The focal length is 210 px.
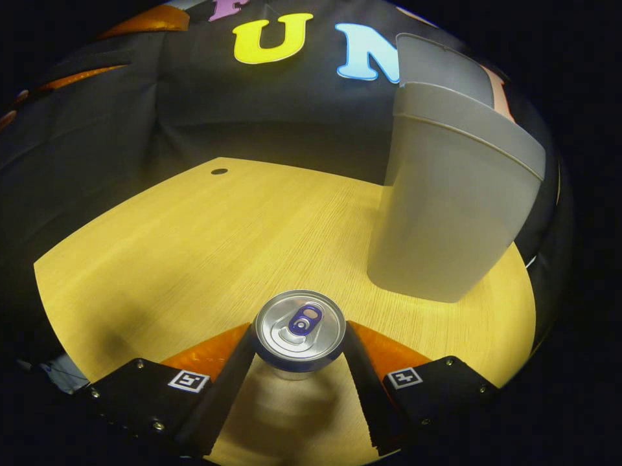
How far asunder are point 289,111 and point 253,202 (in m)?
0.372

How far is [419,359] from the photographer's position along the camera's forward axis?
0.262 feet

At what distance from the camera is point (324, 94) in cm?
47.0

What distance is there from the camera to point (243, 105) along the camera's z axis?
536 millimetres

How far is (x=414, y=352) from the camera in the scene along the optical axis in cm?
8.9

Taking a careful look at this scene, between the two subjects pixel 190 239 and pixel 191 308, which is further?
pixel 190 239

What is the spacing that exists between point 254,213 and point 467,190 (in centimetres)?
34.4

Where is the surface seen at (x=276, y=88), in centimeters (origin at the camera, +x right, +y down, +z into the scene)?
(-9.8, -51.0, 48.3)

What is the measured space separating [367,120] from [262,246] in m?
0.483

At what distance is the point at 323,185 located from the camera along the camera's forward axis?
0.508 m

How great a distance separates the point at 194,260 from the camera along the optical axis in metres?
0.273

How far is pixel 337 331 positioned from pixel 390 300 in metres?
0.160

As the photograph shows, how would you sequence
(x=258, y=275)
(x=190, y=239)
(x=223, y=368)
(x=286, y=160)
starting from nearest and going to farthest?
(x=223, y=368), (x=258, y=275), (x=190, y=239), (x=286, y=160)

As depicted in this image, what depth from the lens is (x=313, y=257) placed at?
30.3 centimetres

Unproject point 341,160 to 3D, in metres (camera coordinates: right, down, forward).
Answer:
(0.091, -0.243, 0.575)

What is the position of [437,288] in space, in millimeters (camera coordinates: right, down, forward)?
(170, 82, 229)

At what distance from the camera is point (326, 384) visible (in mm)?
153

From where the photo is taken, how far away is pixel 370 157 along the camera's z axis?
21.30 inches

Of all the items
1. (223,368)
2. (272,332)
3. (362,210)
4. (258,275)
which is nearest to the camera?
(223,368)

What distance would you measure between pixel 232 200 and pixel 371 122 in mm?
440

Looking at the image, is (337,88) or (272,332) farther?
(337,88)

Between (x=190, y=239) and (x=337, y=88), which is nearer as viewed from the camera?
(x=190, y=239)

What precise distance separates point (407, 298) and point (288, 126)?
597 mm
